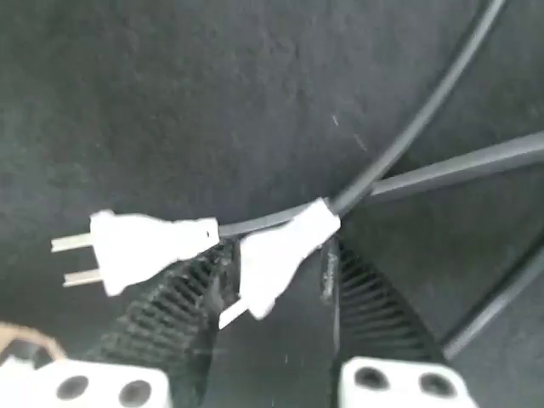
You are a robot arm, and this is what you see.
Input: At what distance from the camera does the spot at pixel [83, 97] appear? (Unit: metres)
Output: 0.113 m
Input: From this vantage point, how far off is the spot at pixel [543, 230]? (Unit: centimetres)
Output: 12.3 cm
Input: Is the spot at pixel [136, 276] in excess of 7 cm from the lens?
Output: Yes
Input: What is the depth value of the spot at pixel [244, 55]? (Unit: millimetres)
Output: 106 mm
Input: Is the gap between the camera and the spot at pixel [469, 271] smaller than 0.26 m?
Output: Yes
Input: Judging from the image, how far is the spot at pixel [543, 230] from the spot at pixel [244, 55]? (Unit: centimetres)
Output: 10.8 cm
